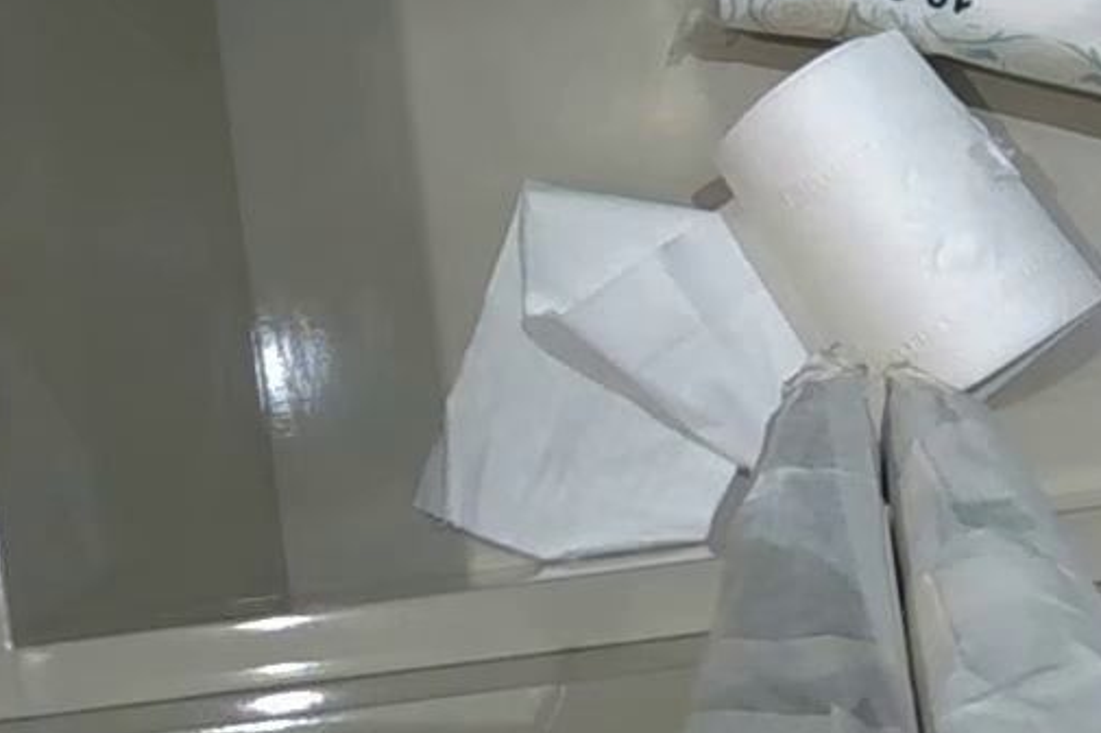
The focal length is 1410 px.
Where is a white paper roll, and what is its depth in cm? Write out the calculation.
Position in the image: (912, 256)
Edges: (780, 83), (999, 371)
Size in pixels = sqrt((999 - 780)^2 + (371 - 83)^2) = 362 px
Actual size ≈ 10.1 cm
Distance = focal length * actual size / size in pixels = 1410 * 10.1 / 362 = 39.3 cm
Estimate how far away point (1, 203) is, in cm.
32.1
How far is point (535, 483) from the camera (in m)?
0.44
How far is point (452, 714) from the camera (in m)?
0.24
